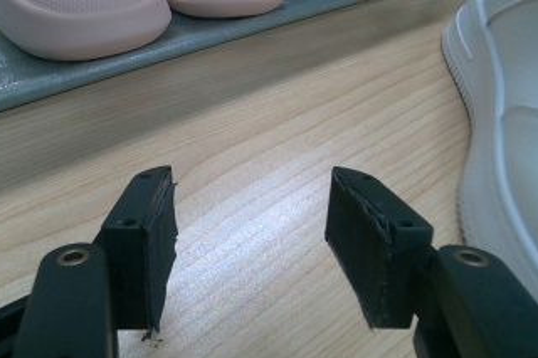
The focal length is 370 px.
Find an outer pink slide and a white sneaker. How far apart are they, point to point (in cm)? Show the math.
Outer pink slide: at (66, 29), depth ≈ 16.4 cm
White sneaker: at (511, 41), depth ≈ 20.2 cm
Gap in the image plane ≈ 23.3 cm
Depth gap = 20.2 - 16.4 = 3.8 cm
Total distance = √(gap in the image plane² + depth gap²) = √(23.3² + 3.8²) = 23.6 cm
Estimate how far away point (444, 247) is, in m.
0.075
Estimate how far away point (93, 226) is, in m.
0.147
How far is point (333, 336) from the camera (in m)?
0.140
